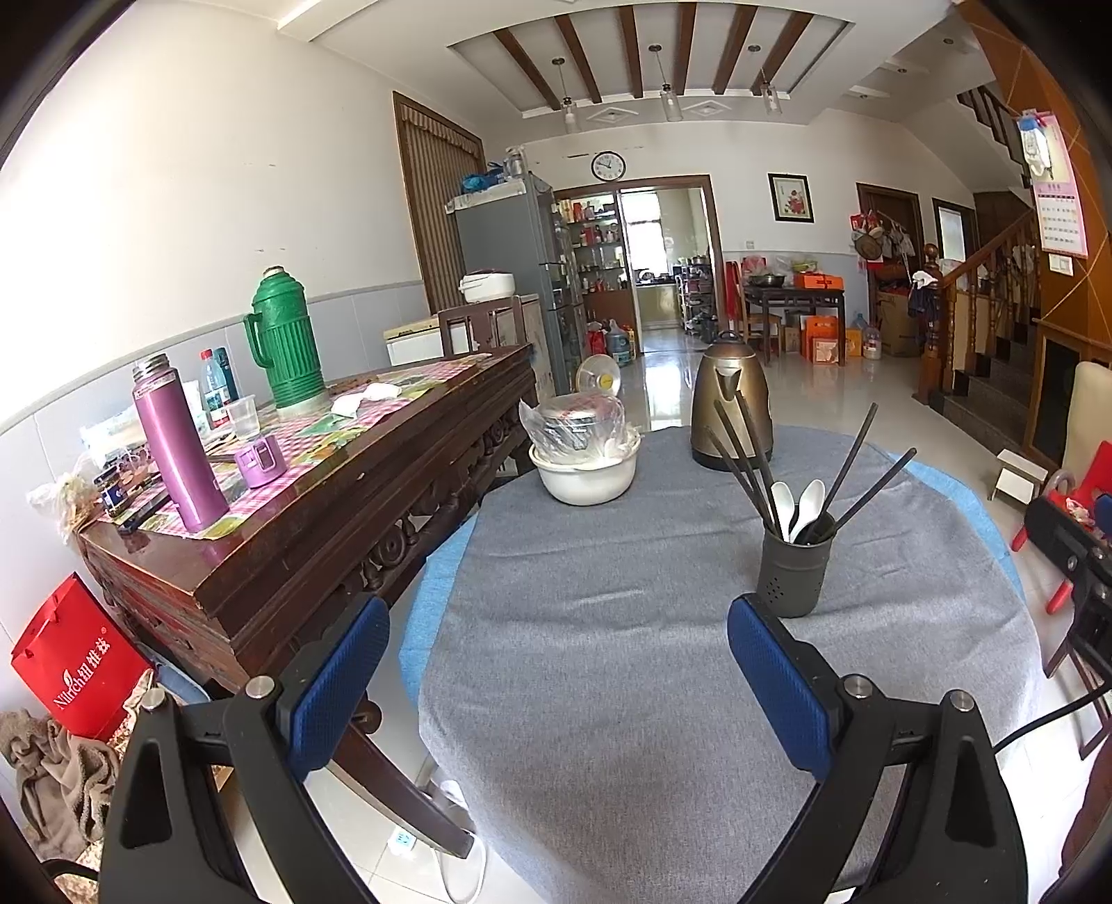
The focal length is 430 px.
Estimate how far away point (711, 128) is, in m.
3.178
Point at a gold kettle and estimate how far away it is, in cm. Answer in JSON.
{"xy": [731, 371], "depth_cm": 64.0}
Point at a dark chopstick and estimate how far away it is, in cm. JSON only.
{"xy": [750, 491], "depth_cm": 37.1}
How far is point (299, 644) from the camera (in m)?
0.360
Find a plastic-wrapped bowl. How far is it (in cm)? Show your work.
Pixel: (573, 485)
Edges: (541, 477), (635, 468)
Apparent span = √((635 − 541)² + (477 − 468)²) = 94 px
Real span ≈ 14.9 cm
Distance = focal length × real span / apparent span = 430 × 14.9 / 94 = 68.2 cm
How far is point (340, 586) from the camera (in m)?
0.441
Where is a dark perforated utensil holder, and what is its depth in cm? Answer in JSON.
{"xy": [789, 585], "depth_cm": 37.2}
